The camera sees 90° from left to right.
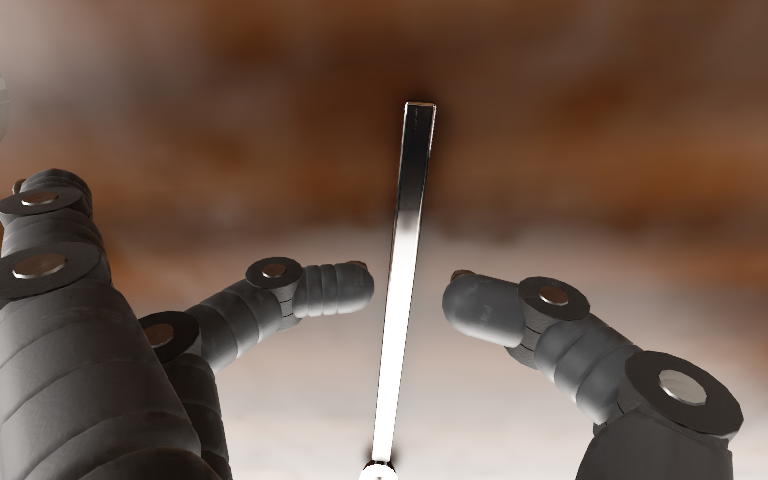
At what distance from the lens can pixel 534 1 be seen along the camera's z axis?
0.338 feet

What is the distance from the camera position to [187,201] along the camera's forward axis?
14.1cm

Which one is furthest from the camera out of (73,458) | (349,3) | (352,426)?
(352,426)

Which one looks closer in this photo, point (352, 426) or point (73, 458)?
point (73, 458)

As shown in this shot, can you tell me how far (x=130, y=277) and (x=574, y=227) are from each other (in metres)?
0.176

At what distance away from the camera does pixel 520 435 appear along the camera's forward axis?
191mm

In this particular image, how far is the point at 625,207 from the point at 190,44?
148mm

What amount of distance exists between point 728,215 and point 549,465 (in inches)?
5.86

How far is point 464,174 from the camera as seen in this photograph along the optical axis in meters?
0.128

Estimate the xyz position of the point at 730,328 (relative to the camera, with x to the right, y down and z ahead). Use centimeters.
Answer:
(13.6, 3.5, 15.0)

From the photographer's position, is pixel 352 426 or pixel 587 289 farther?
pixel 352 426

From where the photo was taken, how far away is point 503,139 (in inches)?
4.78

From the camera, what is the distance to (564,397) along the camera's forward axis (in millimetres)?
176

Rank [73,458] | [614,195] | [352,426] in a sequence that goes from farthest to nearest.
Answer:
1. [352,426]
2. [614,195]
3. [73,458]

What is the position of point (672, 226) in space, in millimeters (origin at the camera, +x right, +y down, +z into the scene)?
(99, -5, 131)

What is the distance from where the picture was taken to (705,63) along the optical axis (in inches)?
4.22

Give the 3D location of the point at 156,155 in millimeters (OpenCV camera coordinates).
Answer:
(-79, -29, 133)

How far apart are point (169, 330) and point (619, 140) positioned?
0.136m

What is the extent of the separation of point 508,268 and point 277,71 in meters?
0.105

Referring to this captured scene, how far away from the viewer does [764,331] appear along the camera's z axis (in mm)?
150

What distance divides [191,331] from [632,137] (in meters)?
0.135

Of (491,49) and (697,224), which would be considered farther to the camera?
(697,224)

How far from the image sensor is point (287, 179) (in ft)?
0.438
